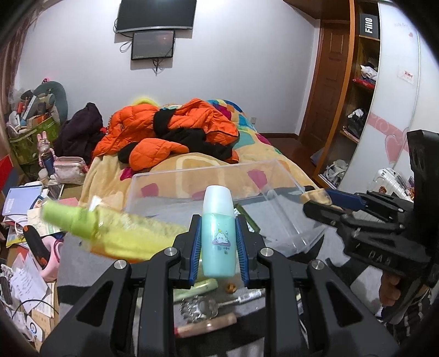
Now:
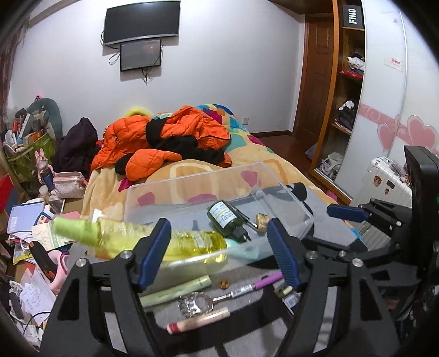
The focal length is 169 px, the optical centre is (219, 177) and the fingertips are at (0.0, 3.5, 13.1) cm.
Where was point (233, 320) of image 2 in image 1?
[239, 326]
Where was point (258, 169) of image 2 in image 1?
[270, 168]
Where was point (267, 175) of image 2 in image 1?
[279, 175]
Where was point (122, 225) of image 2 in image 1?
[125, 216]
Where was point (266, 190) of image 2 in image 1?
[278, 191]
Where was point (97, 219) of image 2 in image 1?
[95, 208]
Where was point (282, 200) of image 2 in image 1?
[294, 202]
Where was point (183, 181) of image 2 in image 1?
[189, 174]
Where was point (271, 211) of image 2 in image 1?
[282, 213]
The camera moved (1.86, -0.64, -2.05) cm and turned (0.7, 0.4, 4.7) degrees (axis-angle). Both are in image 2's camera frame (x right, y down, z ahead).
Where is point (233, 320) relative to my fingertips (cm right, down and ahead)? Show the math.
Match in image 1: (239, 326)
Lens distortion: too large to triangulate
Depth ≈ 16.1 cm
Right of the camera ≈ 1.8 cm
Down from the camera ≈ 18.6 cm
Offset = (right, down, depth) - fingertips = (1.8, 18.6, 16.1) - (0.0, 3.5, 13.1) = (1.8, 15.1, 3.0) cm
If I closed now, would that point be between the fingertips? no
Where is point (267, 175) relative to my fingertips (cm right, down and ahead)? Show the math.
Match in image 1: (279, 175)
Lens distortion: too large to triangulate
Depth ≈ 31.1 cm
Right of the camera ≈ 9.0 cm
Down from the camera ≈ -0.4 cm
Offset = (right, down, depth) - fingertips = (9.0, -0.4, 31.1) - (0.0, 3.5, 13.1) = (9.0, -3.9, 18.0) cm
If I closed now, would that point be between the fingertips? no
